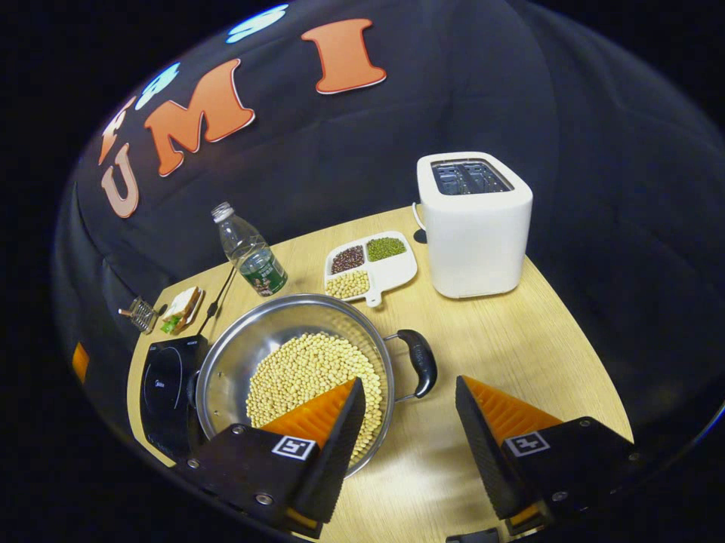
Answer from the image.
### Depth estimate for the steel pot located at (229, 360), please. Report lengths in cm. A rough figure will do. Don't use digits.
Twenty-nine centimetres.

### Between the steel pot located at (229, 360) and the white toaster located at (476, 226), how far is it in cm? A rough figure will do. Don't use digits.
Thirty-eight centimetres.

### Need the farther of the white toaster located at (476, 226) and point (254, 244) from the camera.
Point (254, 244).

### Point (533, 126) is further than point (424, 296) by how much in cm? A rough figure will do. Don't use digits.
Five centimetres.

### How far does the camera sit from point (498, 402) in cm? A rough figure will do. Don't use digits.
Nine centimetres.

